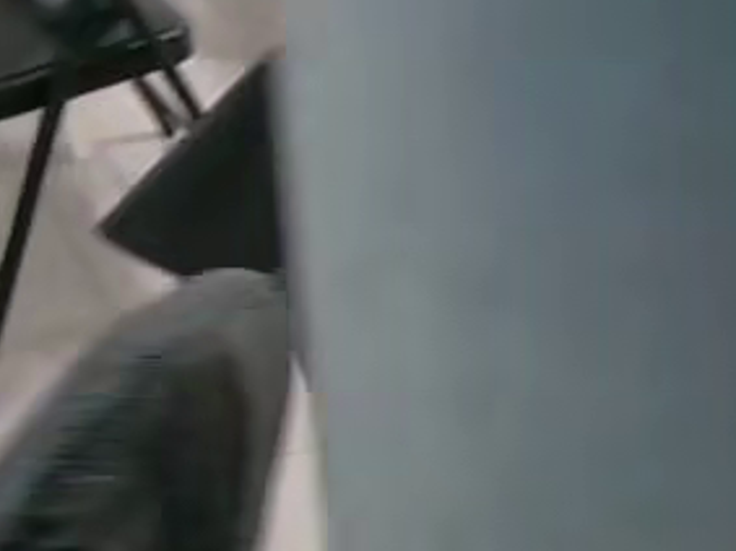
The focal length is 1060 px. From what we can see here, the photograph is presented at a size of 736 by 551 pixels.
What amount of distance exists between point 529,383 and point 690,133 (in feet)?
0.049

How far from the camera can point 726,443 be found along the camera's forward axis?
47 mm

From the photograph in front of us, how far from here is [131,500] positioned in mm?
71

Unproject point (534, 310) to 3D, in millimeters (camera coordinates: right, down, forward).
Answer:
(8, 2, 47)

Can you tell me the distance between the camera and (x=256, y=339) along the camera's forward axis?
9.4 cm

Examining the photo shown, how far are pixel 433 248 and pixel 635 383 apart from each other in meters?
0.011

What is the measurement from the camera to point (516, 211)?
0.045m

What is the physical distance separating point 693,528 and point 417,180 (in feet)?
0.070

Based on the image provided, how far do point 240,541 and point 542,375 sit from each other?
0.042 metres

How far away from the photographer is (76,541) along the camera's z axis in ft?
0.220

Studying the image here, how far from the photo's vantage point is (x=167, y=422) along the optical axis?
7.7cm

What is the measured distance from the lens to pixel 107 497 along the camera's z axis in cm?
6.9

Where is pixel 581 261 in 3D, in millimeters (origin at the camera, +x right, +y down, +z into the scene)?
(9, -1, 45)

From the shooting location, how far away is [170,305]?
3.75 inches

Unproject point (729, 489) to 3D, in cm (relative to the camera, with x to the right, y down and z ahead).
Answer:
(1.7, 1.0, 4.9)

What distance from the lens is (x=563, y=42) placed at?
0.041 m
